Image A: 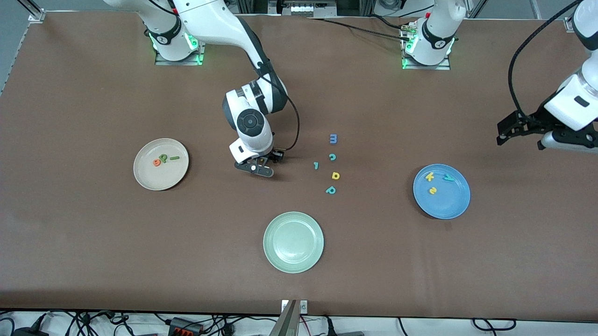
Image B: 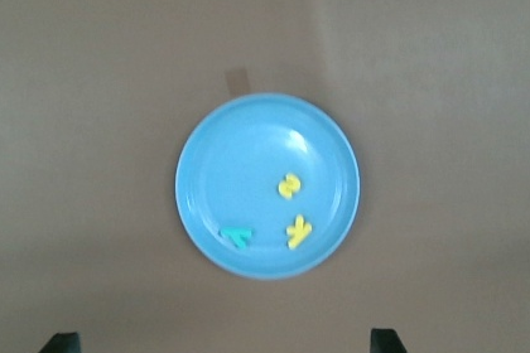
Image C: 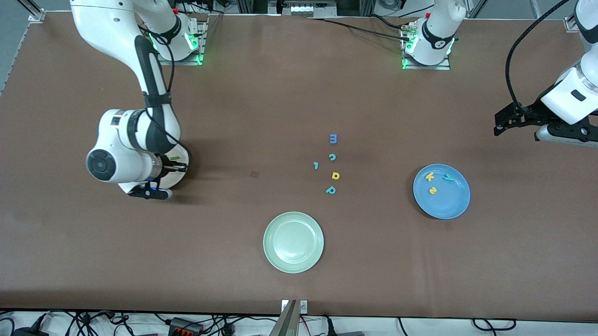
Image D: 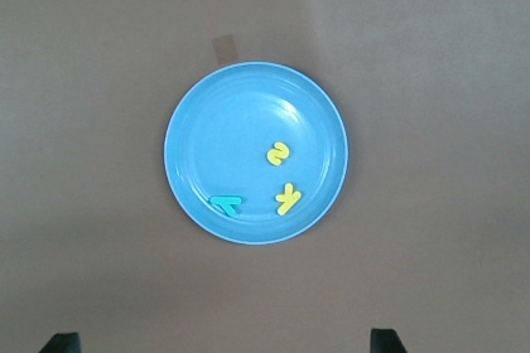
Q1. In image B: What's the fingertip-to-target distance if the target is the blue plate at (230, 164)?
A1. 38.0cm

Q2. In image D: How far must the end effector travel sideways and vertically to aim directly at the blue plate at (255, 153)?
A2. 0.6cm to the right, 3.1cm up

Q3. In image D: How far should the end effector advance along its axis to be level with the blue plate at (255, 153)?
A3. 38.4cm

